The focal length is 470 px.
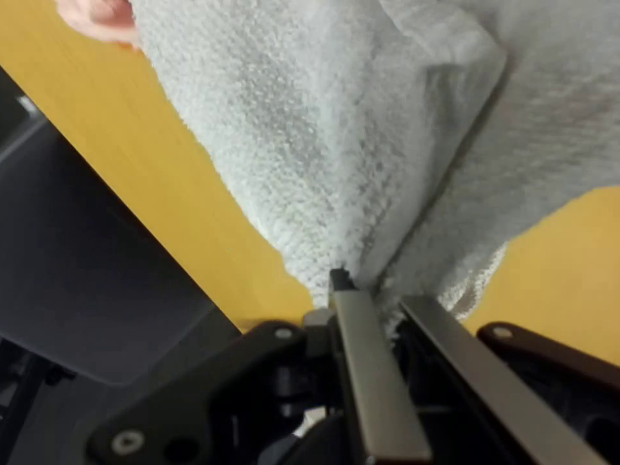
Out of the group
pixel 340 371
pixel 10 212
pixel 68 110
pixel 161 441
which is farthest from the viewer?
pixel 10 212

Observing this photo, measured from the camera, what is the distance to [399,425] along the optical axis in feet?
0.258

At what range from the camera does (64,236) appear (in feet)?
2.022

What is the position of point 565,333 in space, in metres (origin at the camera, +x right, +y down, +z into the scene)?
(0.366, 0.146, 0.712)

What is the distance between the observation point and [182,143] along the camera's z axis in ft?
1.577

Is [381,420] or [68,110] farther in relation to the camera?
[68,110]

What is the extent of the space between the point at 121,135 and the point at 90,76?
78mm

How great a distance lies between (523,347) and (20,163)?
0.536 meters

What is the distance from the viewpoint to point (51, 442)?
2455mm

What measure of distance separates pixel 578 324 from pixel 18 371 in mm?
2654

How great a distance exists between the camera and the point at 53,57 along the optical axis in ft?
1.330

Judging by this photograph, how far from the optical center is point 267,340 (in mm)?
113

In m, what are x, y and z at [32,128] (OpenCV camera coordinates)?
(-0.298, -0.112, 0.489)

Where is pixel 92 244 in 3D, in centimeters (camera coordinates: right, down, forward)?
(-31.7, 1.7, 67.0)

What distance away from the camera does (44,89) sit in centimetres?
44.1

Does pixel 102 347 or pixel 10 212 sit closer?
pixel 10 212

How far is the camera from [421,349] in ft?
0.399

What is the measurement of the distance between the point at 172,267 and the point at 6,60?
475 mm

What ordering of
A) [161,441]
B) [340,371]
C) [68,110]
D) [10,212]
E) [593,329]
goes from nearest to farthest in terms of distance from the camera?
[161,441], [340,371], [68,110], [10,212], [593,329]

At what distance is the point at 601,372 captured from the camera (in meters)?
0.111

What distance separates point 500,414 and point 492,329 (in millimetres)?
45

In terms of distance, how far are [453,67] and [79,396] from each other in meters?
2.903
